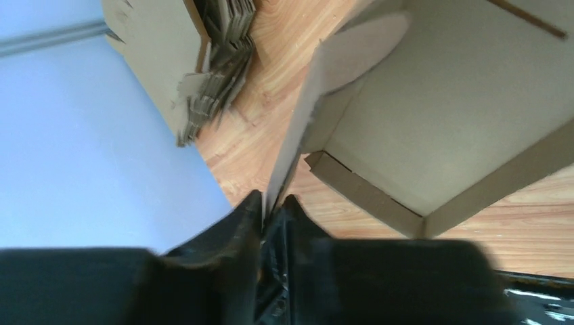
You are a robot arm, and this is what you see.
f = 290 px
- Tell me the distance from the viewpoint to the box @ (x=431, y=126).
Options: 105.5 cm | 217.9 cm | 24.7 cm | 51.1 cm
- 24.7 cm
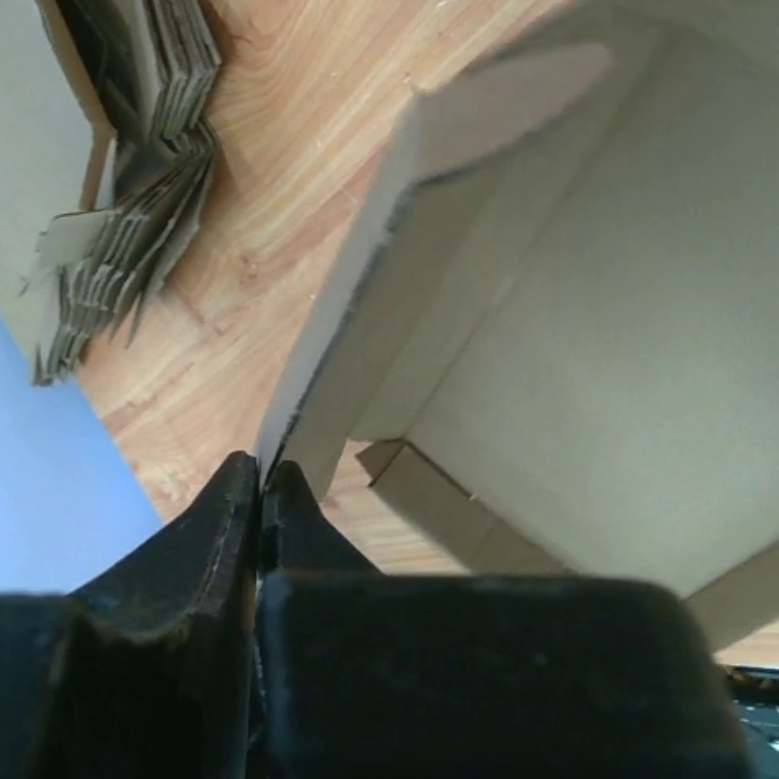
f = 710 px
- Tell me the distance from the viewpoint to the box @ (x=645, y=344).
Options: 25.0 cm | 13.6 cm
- 25.0 cm
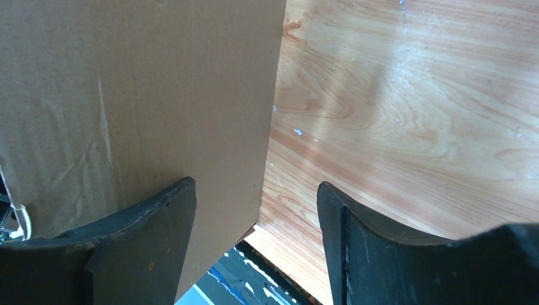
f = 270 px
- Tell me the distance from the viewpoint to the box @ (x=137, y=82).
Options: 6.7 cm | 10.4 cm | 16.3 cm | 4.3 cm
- 10.4 cm
